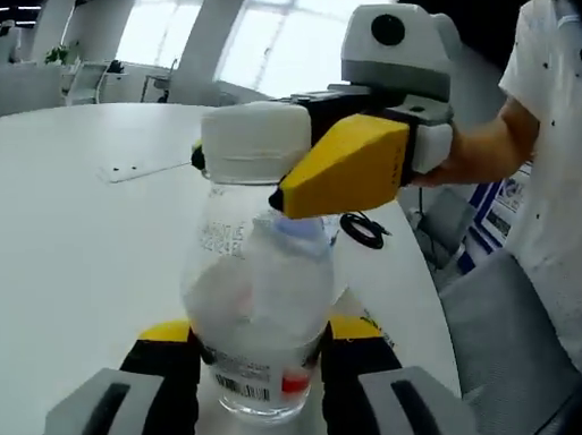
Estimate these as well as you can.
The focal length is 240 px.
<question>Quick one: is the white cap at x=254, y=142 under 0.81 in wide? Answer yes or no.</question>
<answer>no</answer>
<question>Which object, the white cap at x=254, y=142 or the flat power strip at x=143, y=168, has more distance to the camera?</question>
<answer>the flat power strip</answer>
